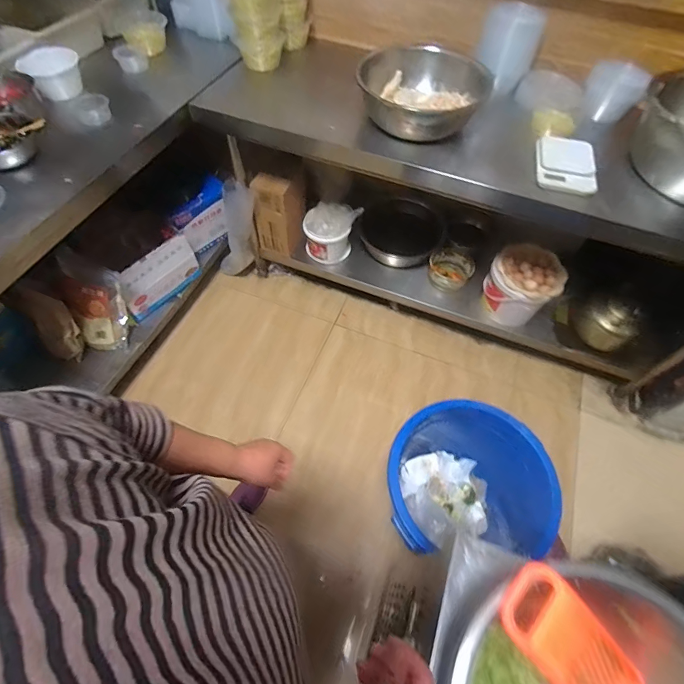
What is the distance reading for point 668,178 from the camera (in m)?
1.067

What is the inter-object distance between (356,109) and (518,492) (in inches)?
51.61

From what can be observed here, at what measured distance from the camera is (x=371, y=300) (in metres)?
1.859

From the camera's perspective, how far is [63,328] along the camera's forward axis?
136.3cm

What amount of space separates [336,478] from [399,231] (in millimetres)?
1067

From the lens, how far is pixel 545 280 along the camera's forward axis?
1.439 metres

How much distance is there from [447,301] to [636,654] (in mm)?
1425

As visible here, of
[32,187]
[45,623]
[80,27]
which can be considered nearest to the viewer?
[45,623]

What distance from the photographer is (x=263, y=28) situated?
125.3 cm

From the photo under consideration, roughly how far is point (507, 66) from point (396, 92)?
38.7cm

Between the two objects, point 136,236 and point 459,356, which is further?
point 459,356

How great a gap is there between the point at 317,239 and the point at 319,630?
140.9 centimetres

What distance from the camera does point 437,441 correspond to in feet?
4.504

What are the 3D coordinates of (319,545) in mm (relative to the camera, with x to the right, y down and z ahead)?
(-80, 717, 1350)

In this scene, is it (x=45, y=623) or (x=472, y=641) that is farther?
(x=472, y=641)

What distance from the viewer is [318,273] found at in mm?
1798

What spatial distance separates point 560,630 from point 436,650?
170 mm

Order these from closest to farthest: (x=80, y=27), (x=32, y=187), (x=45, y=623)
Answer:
(x=45, y=623) → (x=32, y=187) → (x=80, y=27)

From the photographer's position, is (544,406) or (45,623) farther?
(544,406)

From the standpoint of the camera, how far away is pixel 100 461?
0.210 metres

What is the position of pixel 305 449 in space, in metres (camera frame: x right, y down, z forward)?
(-0.141, 0.415, 1.480)

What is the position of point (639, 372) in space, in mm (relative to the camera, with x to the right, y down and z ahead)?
(1133, 116, 1460)

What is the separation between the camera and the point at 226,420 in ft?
5.152
